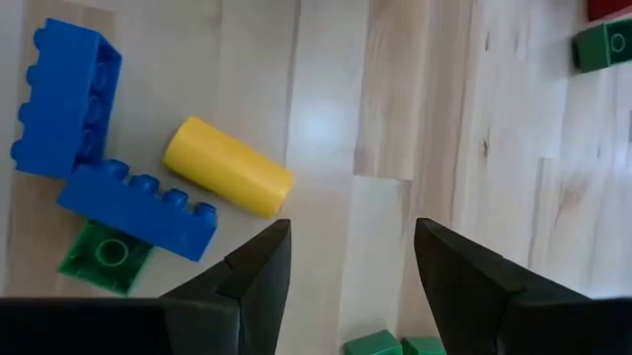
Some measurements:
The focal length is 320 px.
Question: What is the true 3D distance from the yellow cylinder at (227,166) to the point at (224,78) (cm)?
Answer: 5.6 cm.

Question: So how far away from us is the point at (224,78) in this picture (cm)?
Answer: 18.0 cm.

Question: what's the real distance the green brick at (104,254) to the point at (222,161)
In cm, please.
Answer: 7.0 cm.

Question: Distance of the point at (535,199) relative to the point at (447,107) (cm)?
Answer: 10.8 cm.

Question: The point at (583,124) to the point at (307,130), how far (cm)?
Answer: 23.3 cm.

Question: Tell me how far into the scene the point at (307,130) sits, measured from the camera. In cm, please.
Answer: 19.5 cm.

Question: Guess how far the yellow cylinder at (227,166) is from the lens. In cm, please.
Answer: 15.7 cm.

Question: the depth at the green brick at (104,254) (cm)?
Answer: 14.8 cm.

